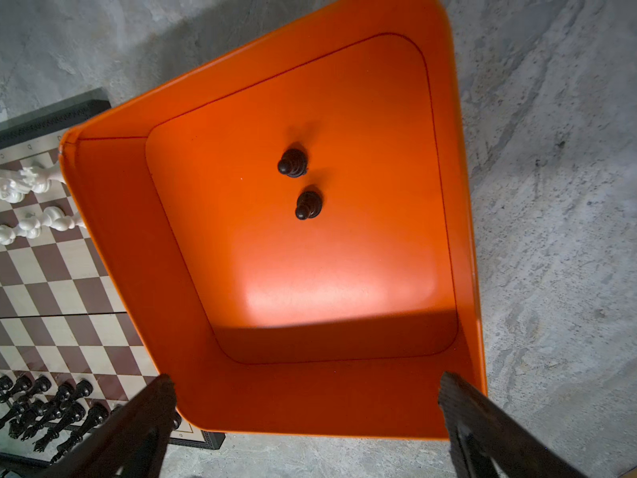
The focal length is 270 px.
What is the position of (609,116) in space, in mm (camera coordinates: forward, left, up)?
(130, -134, 54)

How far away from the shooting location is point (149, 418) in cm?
7.4

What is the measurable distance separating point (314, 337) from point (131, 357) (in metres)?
0.171

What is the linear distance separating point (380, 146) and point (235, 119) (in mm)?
87

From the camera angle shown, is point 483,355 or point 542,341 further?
point 542,341

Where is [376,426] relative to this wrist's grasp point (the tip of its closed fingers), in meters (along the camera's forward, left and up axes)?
(0.054, -0.037, -0.046)

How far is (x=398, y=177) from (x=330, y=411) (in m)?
0.136

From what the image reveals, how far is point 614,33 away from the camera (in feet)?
0.396

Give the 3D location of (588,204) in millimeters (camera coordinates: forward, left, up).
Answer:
(144, -137, 17)

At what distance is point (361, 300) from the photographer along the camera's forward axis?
18.4 centimetres

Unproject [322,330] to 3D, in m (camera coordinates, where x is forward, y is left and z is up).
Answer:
(0.198, -0.003, -0.062)

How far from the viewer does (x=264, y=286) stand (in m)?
0.195

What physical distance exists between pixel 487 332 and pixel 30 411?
45.3cm

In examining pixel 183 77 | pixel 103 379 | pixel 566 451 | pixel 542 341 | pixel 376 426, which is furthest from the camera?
pixel 103 379

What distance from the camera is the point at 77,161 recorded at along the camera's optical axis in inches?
5.31

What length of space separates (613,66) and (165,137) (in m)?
0.237

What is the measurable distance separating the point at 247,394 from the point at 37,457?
443 mm

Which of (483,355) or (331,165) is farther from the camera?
(331,165)

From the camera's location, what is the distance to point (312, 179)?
0.163 m

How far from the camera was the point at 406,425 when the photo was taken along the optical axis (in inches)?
5.70

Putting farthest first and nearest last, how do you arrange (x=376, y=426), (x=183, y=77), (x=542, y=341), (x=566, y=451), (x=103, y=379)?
(x=103, y=379)
(x=566, y=451)
(x=542, y=341)
(x=376, y=426)
(x=183, y=77)

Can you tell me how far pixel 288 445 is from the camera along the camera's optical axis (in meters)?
0.253

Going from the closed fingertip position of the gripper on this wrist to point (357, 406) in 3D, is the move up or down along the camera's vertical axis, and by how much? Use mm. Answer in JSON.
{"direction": "down", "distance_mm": 44}

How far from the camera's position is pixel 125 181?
163mm

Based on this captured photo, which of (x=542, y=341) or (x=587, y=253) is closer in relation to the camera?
(x=587, y=253)

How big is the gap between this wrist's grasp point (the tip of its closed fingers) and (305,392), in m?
0.101

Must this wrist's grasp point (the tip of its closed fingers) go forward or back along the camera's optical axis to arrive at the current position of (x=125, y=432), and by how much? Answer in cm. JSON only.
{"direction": "back", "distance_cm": 3.2}
